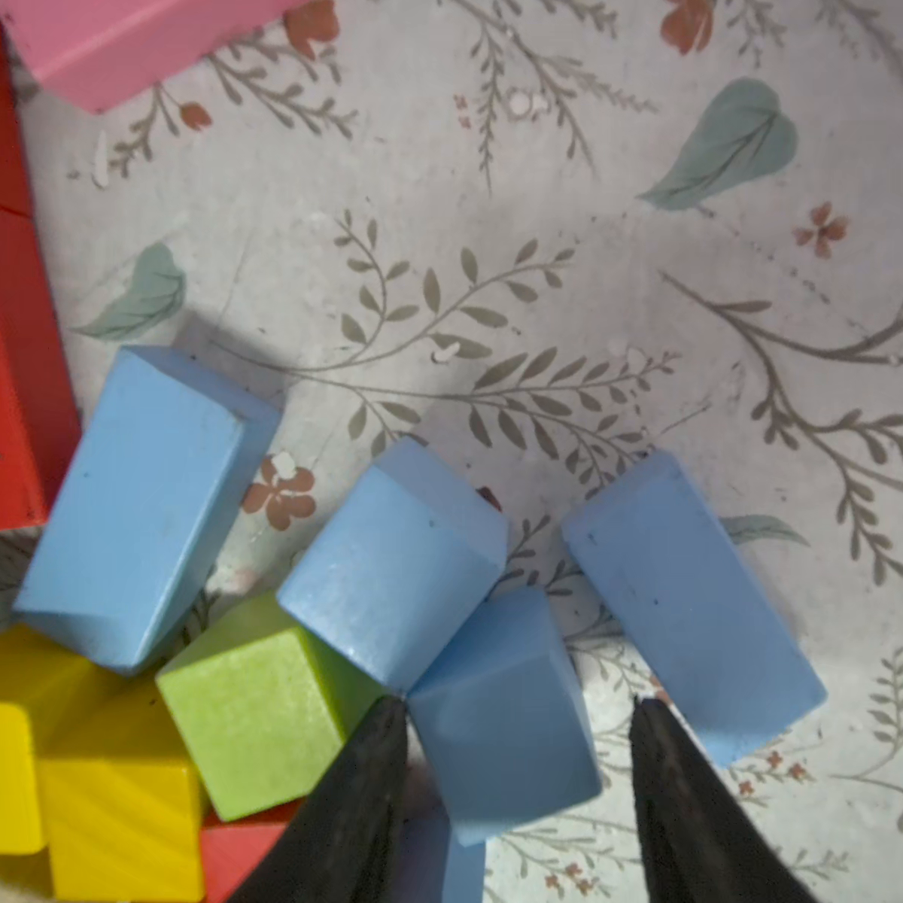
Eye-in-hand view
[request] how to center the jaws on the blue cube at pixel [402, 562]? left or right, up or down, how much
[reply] Left: 0.022 m / up: 0.028 m
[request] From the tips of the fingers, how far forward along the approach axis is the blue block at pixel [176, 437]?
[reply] 0.029 m
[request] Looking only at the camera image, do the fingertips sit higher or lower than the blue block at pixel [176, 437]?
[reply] Lower
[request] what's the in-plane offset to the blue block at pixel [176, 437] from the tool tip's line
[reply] Left: 0.071 m / up: 0.043 m
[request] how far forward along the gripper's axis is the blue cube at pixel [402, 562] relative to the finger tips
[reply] 0.011 m
